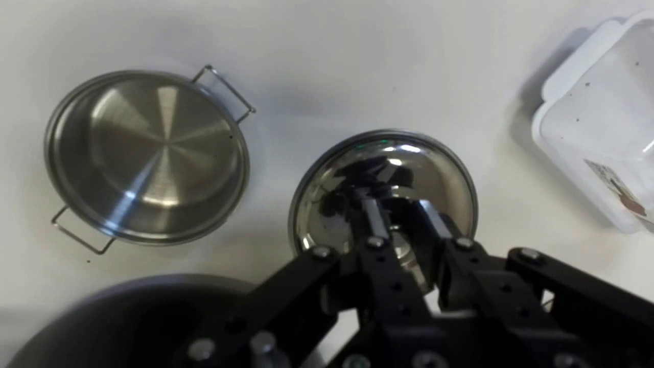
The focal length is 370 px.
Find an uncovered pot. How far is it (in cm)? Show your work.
Position in the image: (148, 154)
Edges: (147, 71), (147, 243)
Size in pixels = 243 - 71 = 172 px
True size ≈ 10.2 cm
Depth = focal length · true size / size in pixels = 370 · 10.2 / 172 = 21.9 cm
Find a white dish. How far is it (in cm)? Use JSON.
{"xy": [598, 117], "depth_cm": 25.9}
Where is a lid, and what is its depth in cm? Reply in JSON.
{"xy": [434, 176], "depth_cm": 19.0}
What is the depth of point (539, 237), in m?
0.314
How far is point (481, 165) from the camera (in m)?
0.275
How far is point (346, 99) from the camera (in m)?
0.239
